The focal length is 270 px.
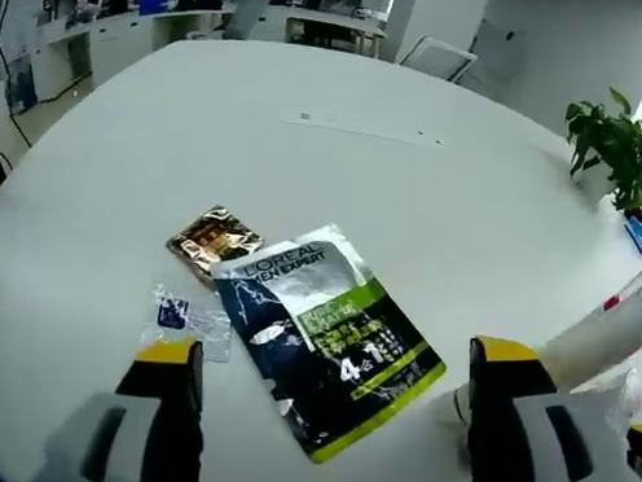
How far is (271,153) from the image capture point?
0.31 metres

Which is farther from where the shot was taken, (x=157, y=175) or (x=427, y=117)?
(x=427, y=117)

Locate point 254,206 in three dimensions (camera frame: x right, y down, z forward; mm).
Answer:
(-63, -32, 251)

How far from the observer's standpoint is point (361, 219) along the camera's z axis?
26.5 cm

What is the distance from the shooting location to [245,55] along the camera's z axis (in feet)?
1.93

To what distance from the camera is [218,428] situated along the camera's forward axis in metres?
0.13

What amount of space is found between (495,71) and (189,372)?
3.53 m

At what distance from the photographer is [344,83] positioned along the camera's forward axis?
528 millimetres

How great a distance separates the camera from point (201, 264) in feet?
0.66

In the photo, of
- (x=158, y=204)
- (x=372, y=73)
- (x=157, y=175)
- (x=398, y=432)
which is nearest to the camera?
(x=398, y=432)

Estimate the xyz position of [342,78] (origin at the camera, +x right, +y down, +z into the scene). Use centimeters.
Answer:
(4.6, -37.5, 55.2)

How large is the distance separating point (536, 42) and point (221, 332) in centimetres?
331.4

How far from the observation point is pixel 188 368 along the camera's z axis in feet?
0.26

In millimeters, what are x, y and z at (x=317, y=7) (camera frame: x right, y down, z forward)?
(-89, -2831, 2432)

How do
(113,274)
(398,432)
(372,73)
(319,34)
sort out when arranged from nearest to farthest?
(398,432) → (113,274) → (372,73) → (319,34)

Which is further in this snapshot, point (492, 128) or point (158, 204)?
point (492, 128)

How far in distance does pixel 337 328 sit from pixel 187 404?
5.26 inches

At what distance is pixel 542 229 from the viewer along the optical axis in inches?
12.78

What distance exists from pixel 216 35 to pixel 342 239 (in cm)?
227.8

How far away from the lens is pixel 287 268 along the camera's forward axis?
214mm

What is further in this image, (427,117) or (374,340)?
(427,117)

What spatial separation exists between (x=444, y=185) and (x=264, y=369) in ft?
1.01

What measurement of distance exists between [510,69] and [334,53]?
267.2cm
